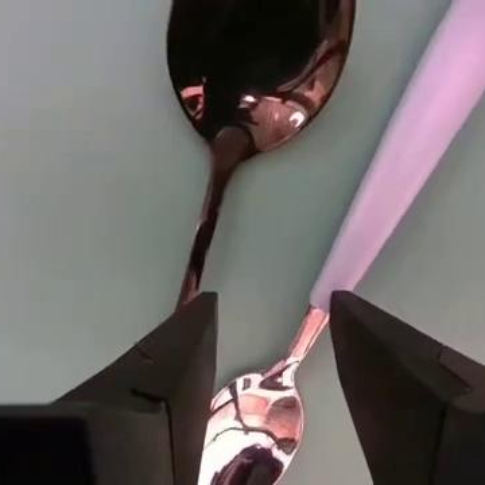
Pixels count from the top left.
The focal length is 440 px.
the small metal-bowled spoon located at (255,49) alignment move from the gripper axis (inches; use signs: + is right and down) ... [-0.3, -2.4]
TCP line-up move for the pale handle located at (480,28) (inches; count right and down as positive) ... [1.5, -2.6]
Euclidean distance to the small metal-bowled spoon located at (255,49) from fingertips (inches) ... 2.5
